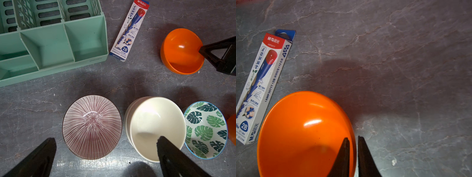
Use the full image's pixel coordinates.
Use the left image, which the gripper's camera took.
Q: Give me the range from the camera to the purple-lined bowl near (x=92, y=127).
A: approximately 0.244 m
Q: the purple-lined bowl near (x=92, y=127) how wide
A: approximately 0.114 m
